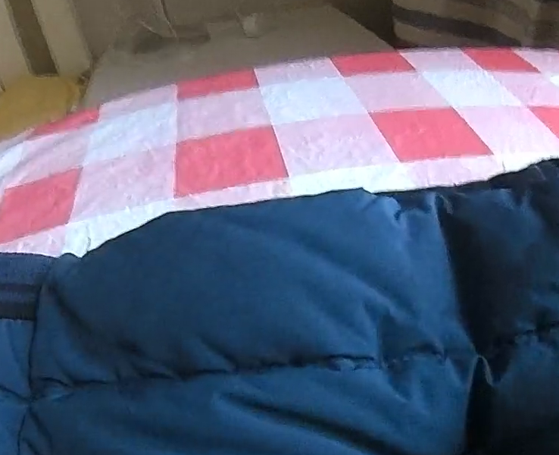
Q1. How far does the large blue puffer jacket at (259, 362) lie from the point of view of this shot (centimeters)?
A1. Looks like 10.9 cm.

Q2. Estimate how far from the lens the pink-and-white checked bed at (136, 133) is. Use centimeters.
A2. I'd say 29.5 cm.

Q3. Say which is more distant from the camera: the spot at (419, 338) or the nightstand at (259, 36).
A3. Farther: the nightstand at (259, 36)

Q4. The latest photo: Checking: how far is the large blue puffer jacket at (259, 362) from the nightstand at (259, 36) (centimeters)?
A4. It comes to 83.3 cm.

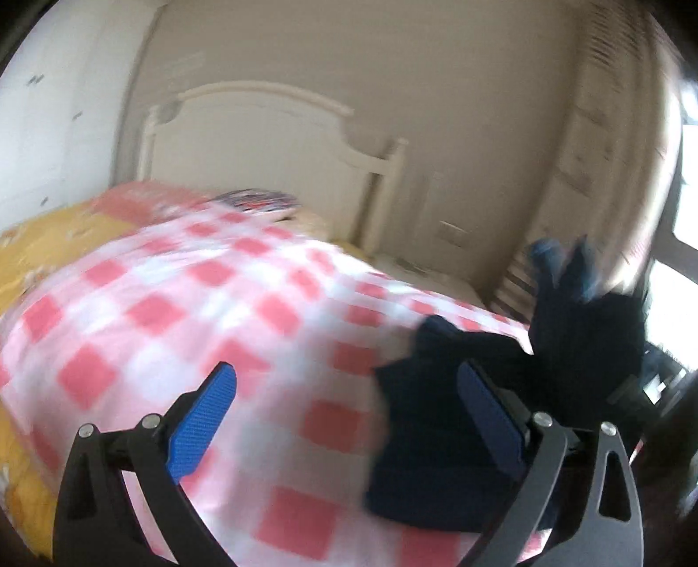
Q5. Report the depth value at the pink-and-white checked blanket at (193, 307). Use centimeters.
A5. Approximately 29.0 cm.

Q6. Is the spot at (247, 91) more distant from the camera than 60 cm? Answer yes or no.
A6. yes

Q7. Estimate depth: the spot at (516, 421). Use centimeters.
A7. The depth is 6.4 cm.

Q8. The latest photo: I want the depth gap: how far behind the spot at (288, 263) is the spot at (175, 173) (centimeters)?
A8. The gap is 79.8 cm.

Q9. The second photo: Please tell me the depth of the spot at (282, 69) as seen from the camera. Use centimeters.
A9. The depth is 103.7 cm.

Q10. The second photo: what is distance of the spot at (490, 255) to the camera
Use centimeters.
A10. It's roughly 129.6 cm from the lens.

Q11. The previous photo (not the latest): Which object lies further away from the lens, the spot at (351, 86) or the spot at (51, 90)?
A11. The spot at (51, 90) is the more distant one.

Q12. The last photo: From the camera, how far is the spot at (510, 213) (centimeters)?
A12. The spot at (510, 213) sits about 119.2 cm away.

